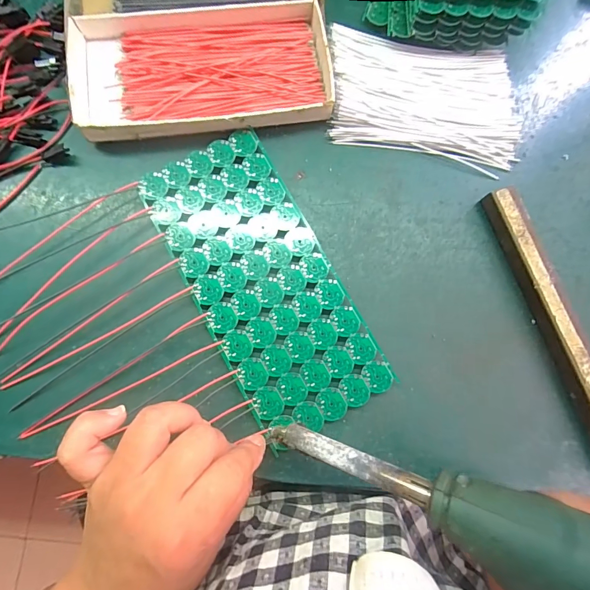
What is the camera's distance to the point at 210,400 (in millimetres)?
255

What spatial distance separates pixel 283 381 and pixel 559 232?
242 millimetres

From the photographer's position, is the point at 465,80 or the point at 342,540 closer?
the point at 342,540

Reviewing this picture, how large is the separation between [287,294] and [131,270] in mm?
115

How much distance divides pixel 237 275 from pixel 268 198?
63 mm

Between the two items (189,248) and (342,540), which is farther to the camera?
(189,248)

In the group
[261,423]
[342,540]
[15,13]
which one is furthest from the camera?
[15,13]

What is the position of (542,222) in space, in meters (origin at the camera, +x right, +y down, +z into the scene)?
(0.194, -0.057, 0.290)

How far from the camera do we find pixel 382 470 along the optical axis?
0.190 m

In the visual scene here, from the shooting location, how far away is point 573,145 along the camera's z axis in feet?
0.985

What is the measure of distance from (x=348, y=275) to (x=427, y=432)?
4.90 inches

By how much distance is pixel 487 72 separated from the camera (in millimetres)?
302

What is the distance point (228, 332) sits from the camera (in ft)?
0.839

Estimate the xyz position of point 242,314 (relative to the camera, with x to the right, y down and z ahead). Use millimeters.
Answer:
(-37, 13, 259)

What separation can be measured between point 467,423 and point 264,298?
170mm

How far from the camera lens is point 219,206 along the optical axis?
270mm

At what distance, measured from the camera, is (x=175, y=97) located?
10.62 inches

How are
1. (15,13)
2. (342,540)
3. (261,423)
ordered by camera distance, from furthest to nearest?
(15,13)
(261,423)
(342,540)

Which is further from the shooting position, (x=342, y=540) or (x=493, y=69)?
(x=493, y=69)

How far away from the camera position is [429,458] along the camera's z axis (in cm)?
25.7

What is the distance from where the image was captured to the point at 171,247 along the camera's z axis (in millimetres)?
263

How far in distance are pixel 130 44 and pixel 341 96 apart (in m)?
0.169

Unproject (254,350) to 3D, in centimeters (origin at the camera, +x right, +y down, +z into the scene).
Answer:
(-2.8, 3.8, 25.5)
